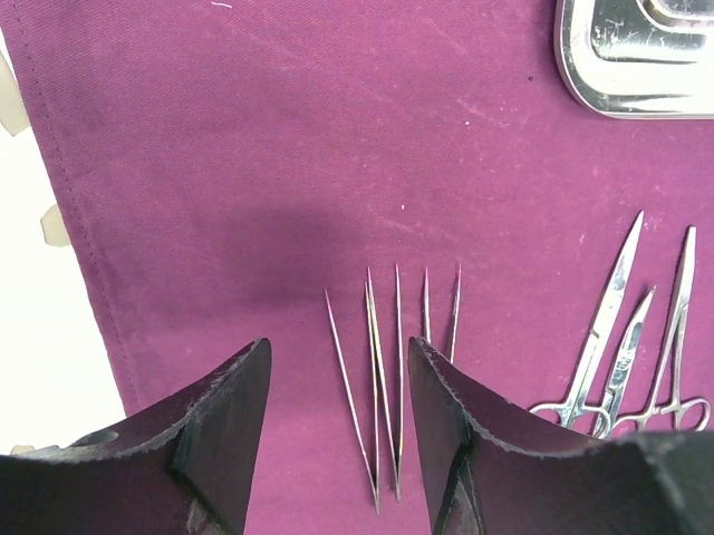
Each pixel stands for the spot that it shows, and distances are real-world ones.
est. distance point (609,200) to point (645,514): 19.6 centimetres
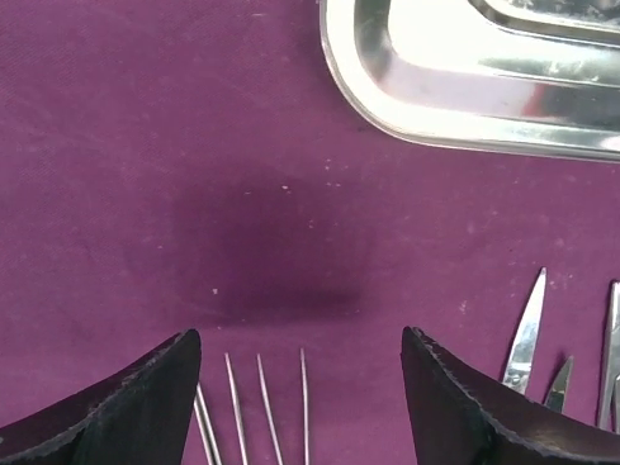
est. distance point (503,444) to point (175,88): 12.7 centimetres
